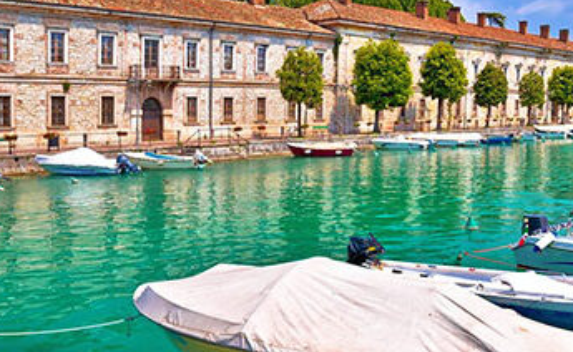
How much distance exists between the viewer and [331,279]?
10956 millimetres

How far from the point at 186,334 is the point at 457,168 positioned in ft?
131

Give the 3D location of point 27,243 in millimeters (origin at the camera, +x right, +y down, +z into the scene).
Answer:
(-7607, 2033, 24038)

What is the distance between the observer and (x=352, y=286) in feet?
35.5

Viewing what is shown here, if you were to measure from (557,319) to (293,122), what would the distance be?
52493mm

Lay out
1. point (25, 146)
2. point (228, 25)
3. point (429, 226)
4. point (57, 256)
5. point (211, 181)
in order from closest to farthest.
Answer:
point (57, 256) < point (429, 226) < point (211, 181) < point (25, 146) < point (228, 25)

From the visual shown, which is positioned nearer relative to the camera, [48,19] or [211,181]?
[211,181]

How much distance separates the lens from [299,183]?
131 feet

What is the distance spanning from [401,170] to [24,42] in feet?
75.8

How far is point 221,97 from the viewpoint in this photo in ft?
192

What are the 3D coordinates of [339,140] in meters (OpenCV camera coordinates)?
(4.22, -2.78, 61.45)

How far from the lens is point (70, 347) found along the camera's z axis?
1411cm

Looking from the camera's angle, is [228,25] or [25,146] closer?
[25,146]

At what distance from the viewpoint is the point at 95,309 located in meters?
16.6

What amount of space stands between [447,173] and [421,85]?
31.4 meters

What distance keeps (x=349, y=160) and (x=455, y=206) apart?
2197 centimetres

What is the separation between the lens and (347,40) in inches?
2730

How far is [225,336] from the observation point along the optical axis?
1039 centimetres

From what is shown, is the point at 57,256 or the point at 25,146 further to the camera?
the point at 25,146

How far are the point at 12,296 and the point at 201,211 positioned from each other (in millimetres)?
13028

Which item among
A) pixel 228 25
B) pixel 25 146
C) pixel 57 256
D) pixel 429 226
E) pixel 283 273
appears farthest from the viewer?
pixel 228 25

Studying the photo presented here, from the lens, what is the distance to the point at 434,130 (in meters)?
78.1

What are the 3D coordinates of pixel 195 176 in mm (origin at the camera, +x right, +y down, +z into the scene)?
(-4836, 88, 42894)
